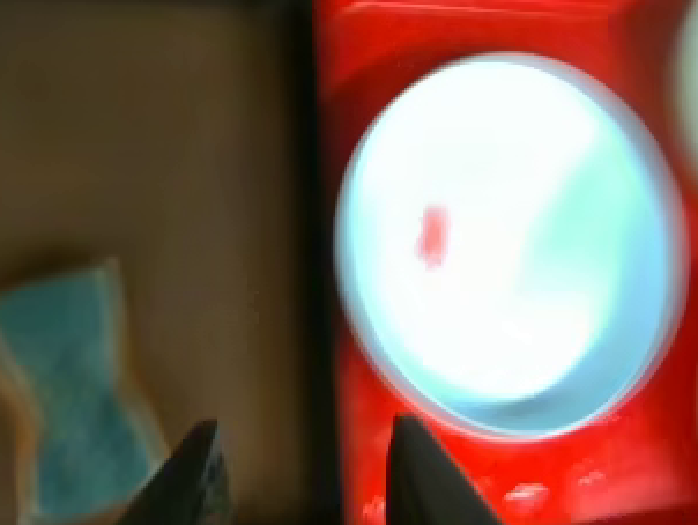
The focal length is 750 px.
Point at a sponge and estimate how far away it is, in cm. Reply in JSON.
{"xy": [47, 331], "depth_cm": 30.0}
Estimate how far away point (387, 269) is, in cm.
36.6
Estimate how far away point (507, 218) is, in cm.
39.2
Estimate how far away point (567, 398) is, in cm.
38.0
